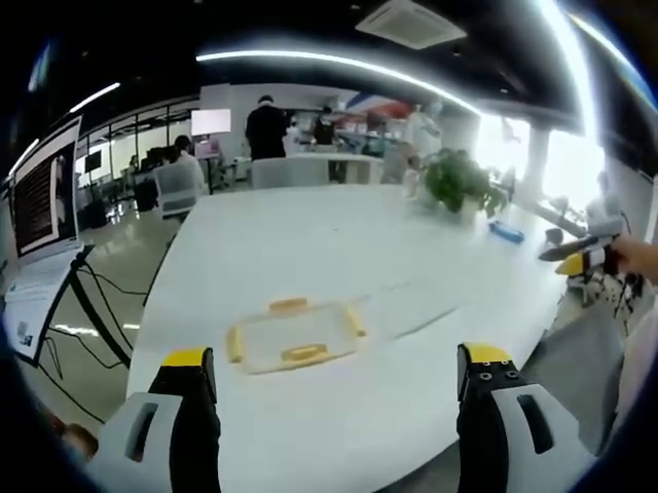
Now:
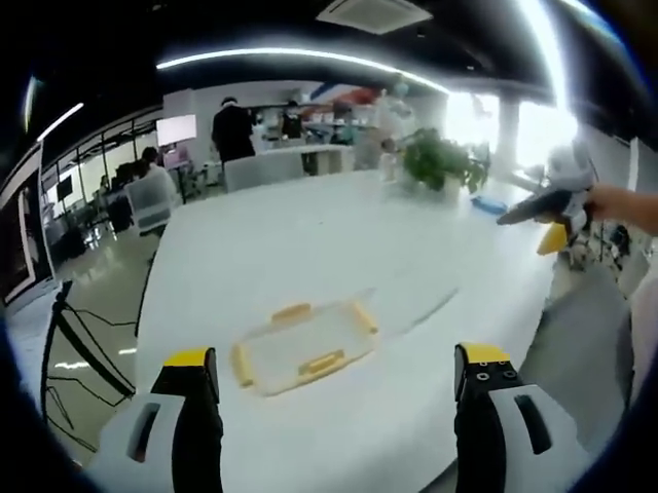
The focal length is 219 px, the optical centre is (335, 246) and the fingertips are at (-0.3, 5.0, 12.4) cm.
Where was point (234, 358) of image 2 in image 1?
[230, 338]
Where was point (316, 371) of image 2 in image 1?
[299, 359]
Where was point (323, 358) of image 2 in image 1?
[305, 348]
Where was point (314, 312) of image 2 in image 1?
[309, 308]
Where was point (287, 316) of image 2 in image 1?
[283, 308]
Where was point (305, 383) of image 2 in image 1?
[289, 368]
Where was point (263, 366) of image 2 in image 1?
[254, 348]
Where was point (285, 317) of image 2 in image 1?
[281, 308]
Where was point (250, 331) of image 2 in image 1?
[248, 316]
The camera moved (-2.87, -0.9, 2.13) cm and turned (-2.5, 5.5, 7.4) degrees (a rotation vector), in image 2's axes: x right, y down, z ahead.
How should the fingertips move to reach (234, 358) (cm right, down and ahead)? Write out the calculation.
Same point in image 1: (230, 338)
Lens distortion: too large to triangulate
Estimated depth ~ 25.2 cm
Right of the camera ~ -14.1 cm
Down from the camera ~ 15.7 cm
Offset = (right, down, depth) - fingertips = (-14.1, 15.7, 25.2) - (-0.3, 5.0, 12.4) = (-13.8, 10.7, 12.8) cm
Between the fingers? no
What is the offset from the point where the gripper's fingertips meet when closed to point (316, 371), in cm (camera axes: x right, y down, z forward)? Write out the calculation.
Same point in image 1: (299, 359)
Lens distortion: noticeable, but triangulation still works here
Corrected for the turn = (299, 359) rotated by (2.5, -5.5, -7.4) degrees = (292, 354)
Shift in x = 292 - 316 = -24 px
Pixels from centre = 292 - 335 = -43 px
Depth = (focal length * move right - pixels from centre * move ahead) / shift = (219 * (-2.87) - (-43) * 2.13) / (-24) = (-628.53 - (-91.59)) / (-24) = -536.94 / (-24) = 22.4 cm
Right of the camera ~ -2.3 cm
Down from the camera ~ 14.5 cm
Offset = (right, down, depth) - fingertips = (-2.3, 14.5, 22.4) - (-0.3, 5.0, 12.4) = (-2.0, 9.5, 10.0) cm
Between the fingers? no
